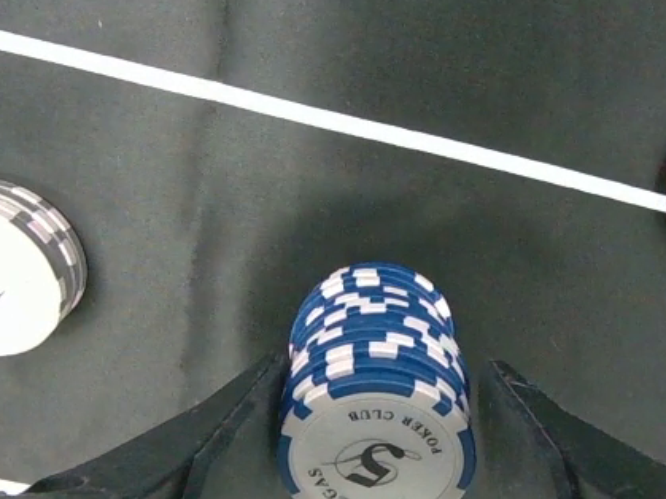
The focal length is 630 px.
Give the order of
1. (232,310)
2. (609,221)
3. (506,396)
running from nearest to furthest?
(506,396), (609,221), (232,310)

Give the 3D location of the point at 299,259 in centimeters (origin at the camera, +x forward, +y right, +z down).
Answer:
(15.6, -0.8, 0.3)

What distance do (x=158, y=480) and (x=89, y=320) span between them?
0.104m

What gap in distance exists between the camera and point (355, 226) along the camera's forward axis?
151mm

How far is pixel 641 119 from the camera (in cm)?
13.4

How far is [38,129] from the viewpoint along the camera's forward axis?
15.0 cm

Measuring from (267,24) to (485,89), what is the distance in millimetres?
48

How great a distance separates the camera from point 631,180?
0.459 ft

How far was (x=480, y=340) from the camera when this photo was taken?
16.0 centimetres

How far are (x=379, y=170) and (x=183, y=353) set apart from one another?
0.240ft

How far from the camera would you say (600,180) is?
0.461 ft

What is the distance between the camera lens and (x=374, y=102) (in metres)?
0.140

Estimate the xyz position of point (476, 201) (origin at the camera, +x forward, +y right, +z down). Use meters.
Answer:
(0.146, 0.034, -0.011)

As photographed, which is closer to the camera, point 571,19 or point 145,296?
point 571,19

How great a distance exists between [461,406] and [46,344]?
0.116 m

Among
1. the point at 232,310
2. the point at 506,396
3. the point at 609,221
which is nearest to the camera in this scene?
the point at 506,396

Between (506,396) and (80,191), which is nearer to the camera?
(506,396)

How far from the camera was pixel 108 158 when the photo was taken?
5.95 inches

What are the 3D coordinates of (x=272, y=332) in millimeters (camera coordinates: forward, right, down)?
(166, -16, 22)

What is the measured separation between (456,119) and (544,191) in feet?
0.088

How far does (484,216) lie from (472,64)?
0.035 m

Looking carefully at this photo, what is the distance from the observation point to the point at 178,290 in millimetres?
164
